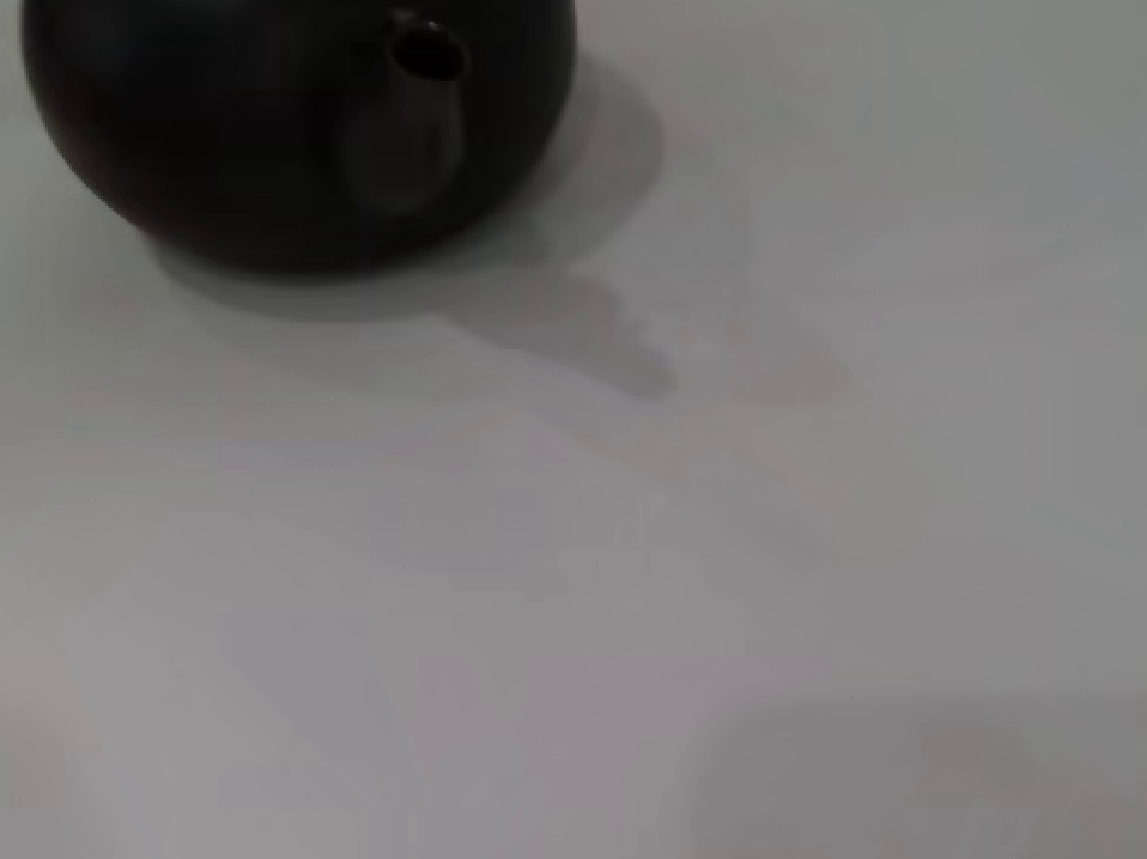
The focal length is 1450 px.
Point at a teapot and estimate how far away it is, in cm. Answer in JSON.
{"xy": [295, 70], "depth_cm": 31.4}
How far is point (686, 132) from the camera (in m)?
0.41
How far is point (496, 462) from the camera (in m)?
0.33
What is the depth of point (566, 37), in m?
0.36
